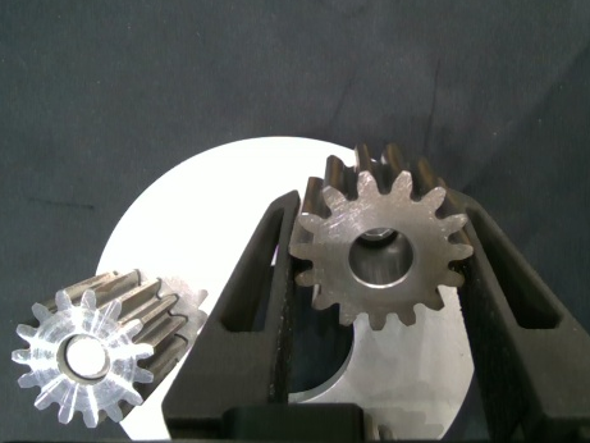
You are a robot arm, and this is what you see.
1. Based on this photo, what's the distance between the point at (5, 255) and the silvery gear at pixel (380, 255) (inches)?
~5.6 inches.
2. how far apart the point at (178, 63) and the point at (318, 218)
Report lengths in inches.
~3.6 inches.
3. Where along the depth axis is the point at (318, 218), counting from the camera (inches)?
~3.6 inches.
